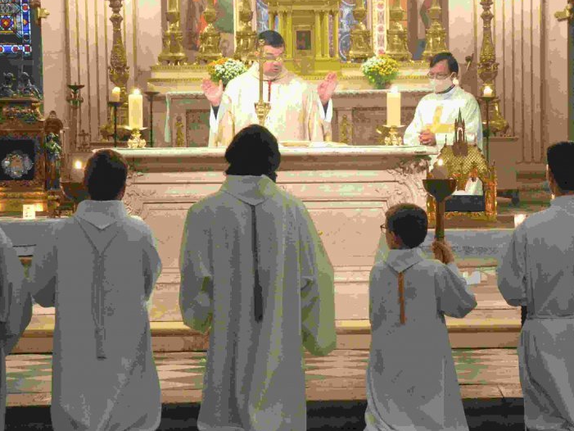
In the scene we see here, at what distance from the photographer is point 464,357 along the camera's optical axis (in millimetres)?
6858

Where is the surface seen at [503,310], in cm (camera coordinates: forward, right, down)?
(783, 153, 67)

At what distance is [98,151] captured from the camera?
492 cm

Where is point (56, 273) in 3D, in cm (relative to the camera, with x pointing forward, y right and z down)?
(486, -99, 25)

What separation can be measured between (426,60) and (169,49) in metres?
3.30

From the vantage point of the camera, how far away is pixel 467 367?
255 inches

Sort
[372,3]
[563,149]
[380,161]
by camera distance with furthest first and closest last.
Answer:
[372,3]
[380,161]
[563,149]

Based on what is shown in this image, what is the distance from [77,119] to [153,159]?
6.85 metres

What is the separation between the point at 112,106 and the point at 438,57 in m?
4.04

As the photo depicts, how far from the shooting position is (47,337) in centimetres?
758

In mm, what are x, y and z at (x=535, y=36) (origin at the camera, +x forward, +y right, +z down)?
(15006, 3378, -2439)

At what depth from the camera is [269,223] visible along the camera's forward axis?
4.80 m

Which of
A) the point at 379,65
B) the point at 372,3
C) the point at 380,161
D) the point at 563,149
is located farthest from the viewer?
the point at 372,3

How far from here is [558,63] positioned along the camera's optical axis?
590 inches

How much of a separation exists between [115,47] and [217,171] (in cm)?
627

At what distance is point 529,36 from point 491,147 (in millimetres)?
1816

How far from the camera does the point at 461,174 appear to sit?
9.77 m

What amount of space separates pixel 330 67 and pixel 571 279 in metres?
9.02

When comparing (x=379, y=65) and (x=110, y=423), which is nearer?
(x=110, y=423)

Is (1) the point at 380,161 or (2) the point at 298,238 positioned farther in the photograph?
(1) the point at 380,161

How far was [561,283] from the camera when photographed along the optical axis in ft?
15.0

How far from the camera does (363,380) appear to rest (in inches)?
240
